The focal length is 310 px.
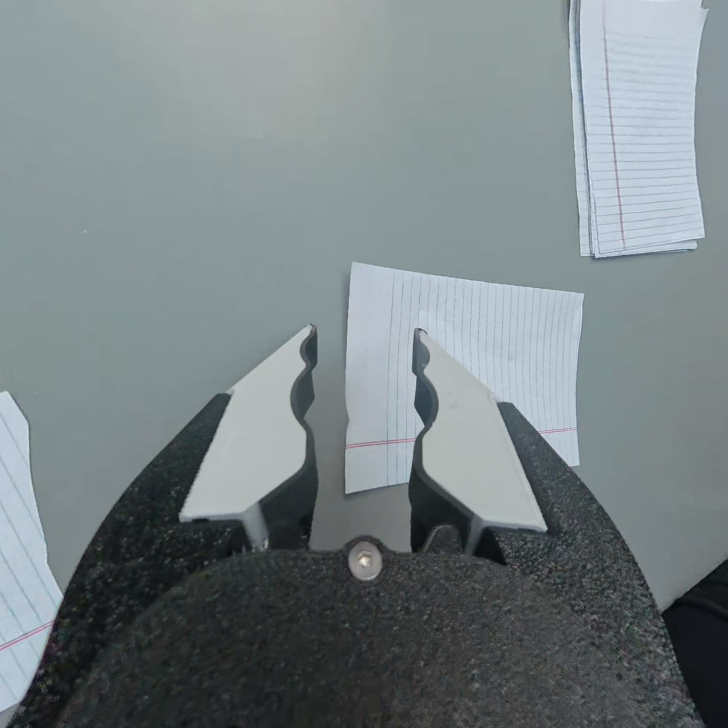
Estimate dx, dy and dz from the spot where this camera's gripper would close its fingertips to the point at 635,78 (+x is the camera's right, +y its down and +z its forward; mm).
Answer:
(209, -206, 83)

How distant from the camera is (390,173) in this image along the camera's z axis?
0.583 ft

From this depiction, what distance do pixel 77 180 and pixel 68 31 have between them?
0.061 metres

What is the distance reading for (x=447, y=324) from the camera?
19.4cm

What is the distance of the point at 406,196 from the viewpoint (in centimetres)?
18.2

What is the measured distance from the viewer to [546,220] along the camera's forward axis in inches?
8.51

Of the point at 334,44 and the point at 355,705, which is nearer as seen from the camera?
the point at 355,705

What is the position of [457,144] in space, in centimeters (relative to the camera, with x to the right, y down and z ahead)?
(5.8, -13.7, 19.1)

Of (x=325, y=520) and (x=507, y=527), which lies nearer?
(x=507, y=527)

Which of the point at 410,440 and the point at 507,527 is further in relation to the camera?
the point at 410,440

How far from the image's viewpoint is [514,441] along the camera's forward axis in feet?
0.260

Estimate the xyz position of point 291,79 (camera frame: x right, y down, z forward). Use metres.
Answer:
(-0.037, -0.147, 0.158)

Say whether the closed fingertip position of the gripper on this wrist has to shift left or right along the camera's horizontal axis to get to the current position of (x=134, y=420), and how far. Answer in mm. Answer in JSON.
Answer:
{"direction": "left", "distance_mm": 107}

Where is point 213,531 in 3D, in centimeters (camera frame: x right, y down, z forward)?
(-2.9, 3.3, 6.0)

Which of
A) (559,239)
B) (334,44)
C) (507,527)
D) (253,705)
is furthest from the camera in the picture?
(559,239)

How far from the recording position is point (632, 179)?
240 mm

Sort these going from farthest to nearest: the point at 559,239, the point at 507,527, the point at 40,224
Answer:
the point at 559,239, the point at 40,224, the point at 507,527

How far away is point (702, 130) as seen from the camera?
0.875 feet

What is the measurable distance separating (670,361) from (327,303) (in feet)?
1.001

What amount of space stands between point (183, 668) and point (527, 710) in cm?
4.4

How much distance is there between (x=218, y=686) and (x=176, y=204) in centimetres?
17.2

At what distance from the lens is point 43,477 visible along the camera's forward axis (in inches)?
5.20

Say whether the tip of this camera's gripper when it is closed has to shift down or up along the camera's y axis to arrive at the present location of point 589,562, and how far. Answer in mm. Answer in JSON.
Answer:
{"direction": "down", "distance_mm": 50}

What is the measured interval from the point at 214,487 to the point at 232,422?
2.0 centimetres

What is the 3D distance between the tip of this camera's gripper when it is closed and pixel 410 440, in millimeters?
78

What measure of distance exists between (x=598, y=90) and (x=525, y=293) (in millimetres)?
164

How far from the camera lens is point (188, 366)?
14.9cm
